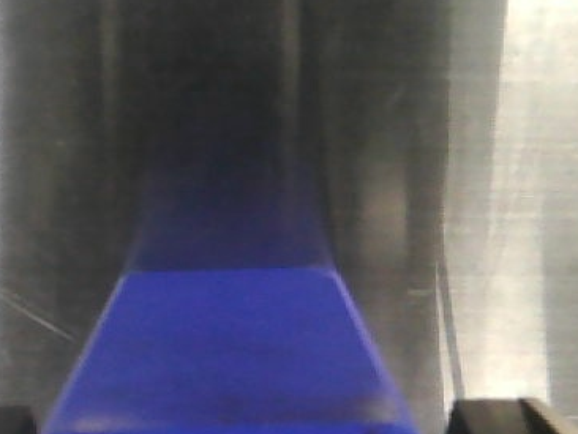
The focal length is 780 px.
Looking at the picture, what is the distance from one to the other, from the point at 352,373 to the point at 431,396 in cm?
6.5

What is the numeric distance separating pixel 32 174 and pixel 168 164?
0.027 m

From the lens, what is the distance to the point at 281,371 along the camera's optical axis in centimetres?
10.9

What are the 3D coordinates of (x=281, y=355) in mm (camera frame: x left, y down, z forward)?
(1, 21, 115)

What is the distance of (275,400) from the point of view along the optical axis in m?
0.100

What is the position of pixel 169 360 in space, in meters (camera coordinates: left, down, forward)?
(0.017, 0.021, 0.113)

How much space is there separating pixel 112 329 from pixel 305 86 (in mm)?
61

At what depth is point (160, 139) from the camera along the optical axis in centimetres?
15.4

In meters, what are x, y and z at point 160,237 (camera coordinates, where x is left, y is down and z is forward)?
(0.026, 0.004, 0.158)

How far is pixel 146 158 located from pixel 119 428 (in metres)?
0.074

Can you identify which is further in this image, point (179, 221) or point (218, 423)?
point (179, 221)

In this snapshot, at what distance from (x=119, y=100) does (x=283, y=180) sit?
36 millimetres

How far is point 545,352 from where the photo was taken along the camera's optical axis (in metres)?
0.167

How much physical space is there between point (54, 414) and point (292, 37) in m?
0.088

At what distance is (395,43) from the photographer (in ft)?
0.507

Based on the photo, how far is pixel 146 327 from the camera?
5.01 inches

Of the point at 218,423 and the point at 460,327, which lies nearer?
the point at 218,423

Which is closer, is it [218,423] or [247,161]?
[218,423]

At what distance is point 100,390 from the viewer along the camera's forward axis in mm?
102

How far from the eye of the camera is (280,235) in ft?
0.523

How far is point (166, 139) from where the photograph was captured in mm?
155
